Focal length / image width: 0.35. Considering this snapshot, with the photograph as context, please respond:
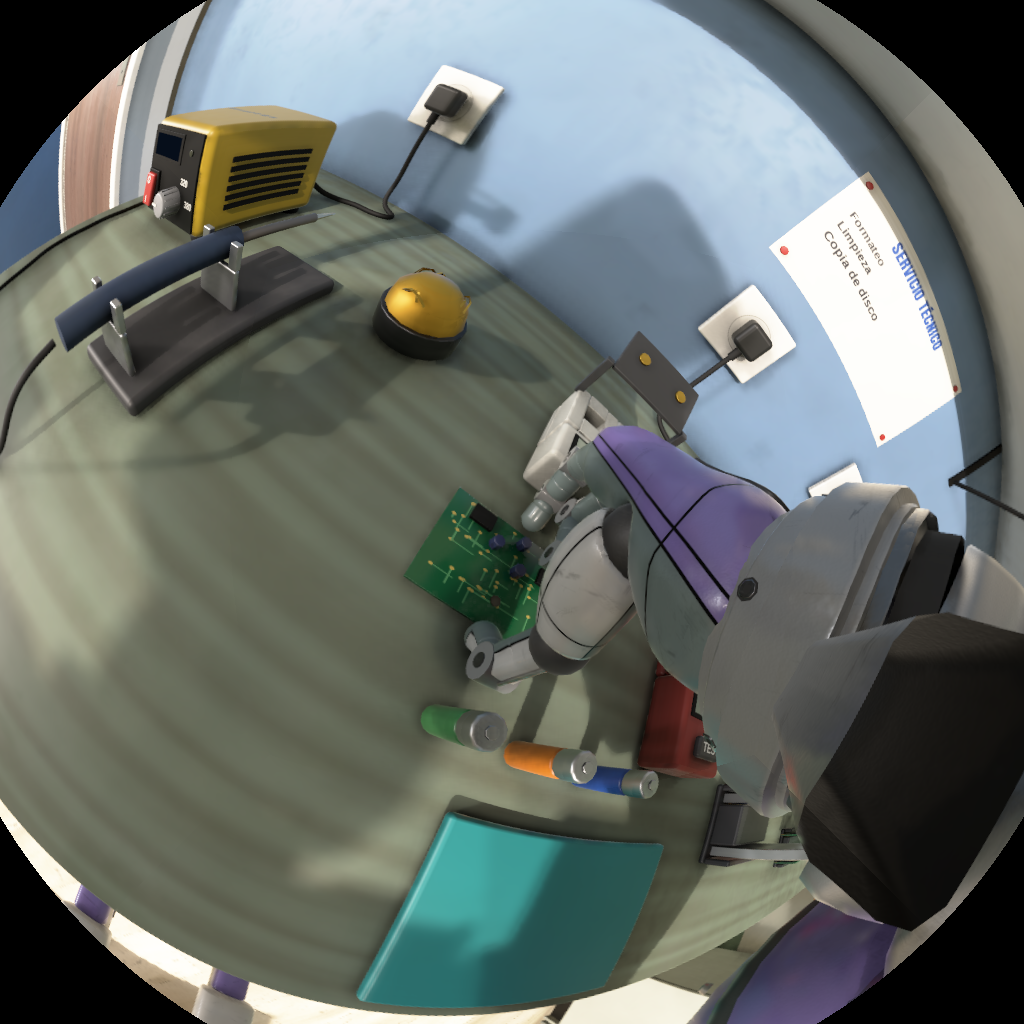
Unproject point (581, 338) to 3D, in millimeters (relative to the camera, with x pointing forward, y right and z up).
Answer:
(377, 80, 201)

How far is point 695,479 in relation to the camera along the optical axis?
0.238 feet

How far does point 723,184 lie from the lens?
0.646 ft

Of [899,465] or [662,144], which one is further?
[899,465]

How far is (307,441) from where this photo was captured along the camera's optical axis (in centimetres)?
15.4

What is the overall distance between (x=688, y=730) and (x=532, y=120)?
21.01 inches

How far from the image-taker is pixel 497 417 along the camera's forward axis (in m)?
0.24

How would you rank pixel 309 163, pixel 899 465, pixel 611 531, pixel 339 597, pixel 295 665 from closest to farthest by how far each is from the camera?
pixel 611 531
pixel 295 665
pixel 339 597
pixel 309 163
pixel 899 465

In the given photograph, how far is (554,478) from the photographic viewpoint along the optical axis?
0.19 metres

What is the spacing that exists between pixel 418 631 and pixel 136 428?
6.77 inches

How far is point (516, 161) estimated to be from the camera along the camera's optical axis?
0.25 m

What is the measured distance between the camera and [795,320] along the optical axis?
0.26m

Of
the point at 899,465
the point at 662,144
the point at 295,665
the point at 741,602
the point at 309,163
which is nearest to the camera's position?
the point at 741,602

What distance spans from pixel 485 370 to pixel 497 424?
51mm

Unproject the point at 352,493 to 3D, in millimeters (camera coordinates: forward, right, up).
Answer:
(158, -75, 9)

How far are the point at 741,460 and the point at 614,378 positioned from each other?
0.21 meters

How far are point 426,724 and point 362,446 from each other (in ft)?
0.44

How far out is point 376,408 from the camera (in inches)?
7.26

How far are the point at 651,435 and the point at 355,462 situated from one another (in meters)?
0.14

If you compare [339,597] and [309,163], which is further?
[309,163]

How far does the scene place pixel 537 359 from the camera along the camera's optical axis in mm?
299

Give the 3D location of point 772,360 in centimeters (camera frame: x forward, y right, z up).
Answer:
(29.6, 28.5, 16.6)
